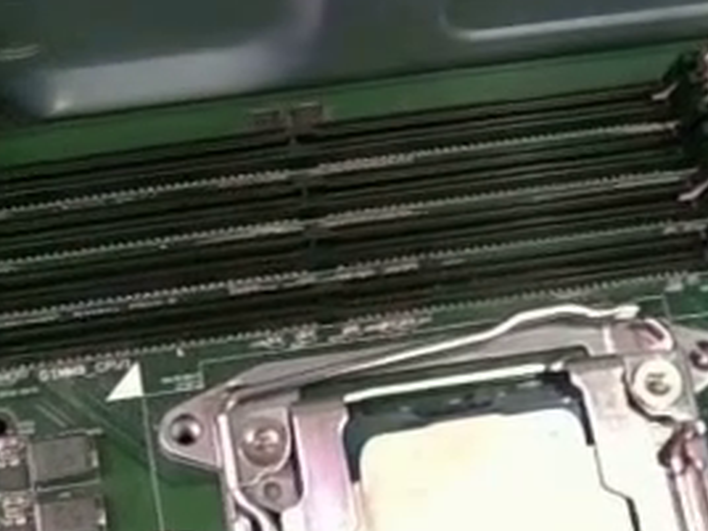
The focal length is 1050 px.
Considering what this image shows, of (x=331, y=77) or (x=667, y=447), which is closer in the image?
(x=667, y=447)

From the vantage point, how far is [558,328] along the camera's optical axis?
192 mm

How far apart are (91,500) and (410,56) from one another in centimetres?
10.2

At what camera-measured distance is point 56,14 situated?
176 mm

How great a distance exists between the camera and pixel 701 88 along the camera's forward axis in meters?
0.204

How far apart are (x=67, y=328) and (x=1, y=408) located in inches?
0.71

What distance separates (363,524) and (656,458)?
0.170ft

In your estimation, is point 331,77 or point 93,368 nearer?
point 93,368

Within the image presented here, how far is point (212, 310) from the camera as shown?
0.186 meters

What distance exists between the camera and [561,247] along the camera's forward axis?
199 mm

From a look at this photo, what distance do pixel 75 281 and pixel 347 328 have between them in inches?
1.94

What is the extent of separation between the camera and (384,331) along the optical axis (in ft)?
0.624

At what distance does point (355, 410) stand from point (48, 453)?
0.173 ft

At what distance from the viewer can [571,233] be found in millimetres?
202

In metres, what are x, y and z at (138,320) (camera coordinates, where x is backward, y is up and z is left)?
(-0.183, -0.010, 0.038)

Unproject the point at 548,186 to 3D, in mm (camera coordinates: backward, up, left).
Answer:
(-204, 14, -35)

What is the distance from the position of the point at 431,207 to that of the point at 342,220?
17 mm

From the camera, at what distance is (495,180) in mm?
201

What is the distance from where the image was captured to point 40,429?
175 mm

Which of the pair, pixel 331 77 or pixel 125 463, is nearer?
pixel 125 463

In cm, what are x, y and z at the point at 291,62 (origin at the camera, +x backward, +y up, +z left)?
(-20.2, 3.7, 1.2)
